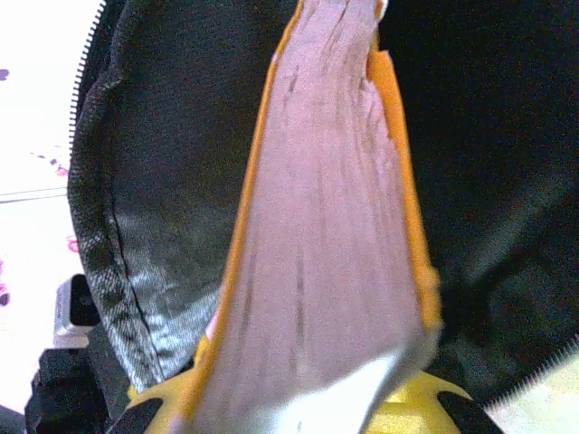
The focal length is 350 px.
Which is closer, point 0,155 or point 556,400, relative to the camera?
point 556,400

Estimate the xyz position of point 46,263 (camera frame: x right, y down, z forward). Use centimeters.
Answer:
(-49.8, 9.3, 70.7)

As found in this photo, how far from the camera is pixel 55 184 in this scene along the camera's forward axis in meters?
0.725

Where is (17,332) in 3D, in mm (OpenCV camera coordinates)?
(-512, 214, 650)

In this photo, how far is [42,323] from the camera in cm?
66.7

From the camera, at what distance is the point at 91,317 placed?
0.259 m

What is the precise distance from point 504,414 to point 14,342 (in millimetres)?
781

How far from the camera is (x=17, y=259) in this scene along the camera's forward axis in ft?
2.283

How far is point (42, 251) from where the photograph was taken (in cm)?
71.4

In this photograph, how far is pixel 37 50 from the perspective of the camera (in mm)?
446

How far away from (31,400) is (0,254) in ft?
2.117

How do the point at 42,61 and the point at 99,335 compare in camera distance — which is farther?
the point at 42,61

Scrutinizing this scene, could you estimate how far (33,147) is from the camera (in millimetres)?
608

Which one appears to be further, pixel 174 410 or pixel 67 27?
pixel 67 27

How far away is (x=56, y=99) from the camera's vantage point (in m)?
0.525

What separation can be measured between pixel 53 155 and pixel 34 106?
13.5 cm

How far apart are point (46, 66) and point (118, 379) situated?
46.7 centimetres

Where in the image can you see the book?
(335,226)
